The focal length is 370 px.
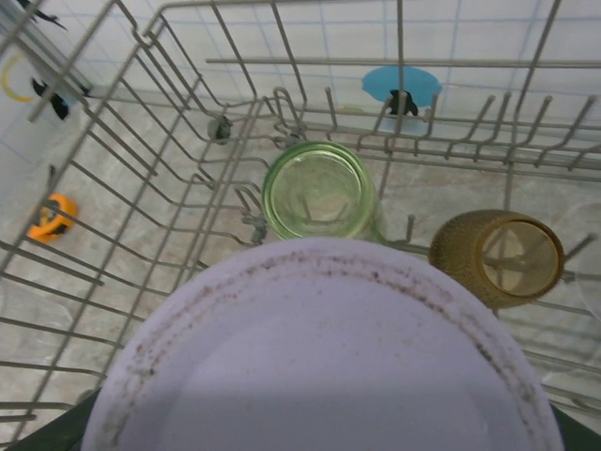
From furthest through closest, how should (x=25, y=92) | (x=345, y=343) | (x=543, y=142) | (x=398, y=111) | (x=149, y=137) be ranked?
1. (x=25, y=92)
2. (x=149, y=137)
3. (x=398, y=111)
4. (x=543, y=142)
5. (x=345, y=343)

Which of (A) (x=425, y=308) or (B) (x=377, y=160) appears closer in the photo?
(A) (x=425, y=308)

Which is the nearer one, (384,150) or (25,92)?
(384,150)

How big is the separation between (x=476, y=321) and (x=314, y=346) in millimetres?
29

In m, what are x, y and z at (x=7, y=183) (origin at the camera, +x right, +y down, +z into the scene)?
(-0.485, -0.069, 0.595)

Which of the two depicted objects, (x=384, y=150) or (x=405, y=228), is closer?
(x=405, y=228)

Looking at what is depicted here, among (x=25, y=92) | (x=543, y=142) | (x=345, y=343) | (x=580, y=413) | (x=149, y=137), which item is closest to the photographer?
(x=345, y=343)

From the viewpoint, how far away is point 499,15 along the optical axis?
1.012 ft

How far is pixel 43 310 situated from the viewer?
1.426ft

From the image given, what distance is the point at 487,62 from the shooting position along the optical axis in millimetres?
335

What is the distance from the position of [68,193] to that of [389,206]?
446 millimetres

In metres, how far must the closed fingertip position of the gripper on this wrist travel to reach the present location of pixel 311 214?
0.11

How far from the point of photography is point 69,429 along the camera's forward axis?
0.195 ft

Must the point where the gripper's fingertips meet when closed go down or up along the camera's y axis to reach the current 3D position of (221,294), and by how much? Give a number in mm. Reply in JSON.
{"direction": "up", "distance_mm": 23}

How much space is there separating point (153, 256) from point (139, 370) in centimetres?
39.7

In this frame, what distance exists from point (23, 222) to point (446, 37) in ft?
1.91

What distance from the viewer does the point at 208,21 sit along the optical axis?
0.43m

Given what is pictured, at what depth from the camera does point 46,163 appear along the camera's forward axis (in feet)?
1.84

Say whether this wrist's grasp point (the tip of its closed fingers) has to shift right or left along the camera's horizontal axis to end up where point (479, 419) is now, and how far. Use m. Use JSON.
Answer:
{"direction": "right", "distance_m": 0.027}

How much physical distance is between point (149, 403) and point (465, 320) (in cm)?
5.6

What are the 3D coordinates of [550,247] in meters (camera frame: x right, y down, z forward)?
(0.140, 0.012, 0.207)

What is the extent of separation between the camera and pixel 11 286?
46.5 centimetres

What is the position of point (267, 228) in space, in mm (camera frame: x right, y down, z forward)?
(-38, 3, 381)

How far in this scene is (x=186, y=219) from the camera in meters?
0.44

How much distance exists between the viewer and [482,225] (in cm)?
22.2

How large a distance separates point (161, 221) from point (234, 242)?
0.357 ft

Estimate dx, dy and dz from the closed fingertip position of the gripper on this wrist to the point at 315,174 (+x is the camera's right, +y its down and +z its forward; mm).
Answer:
(4, -63, 105)
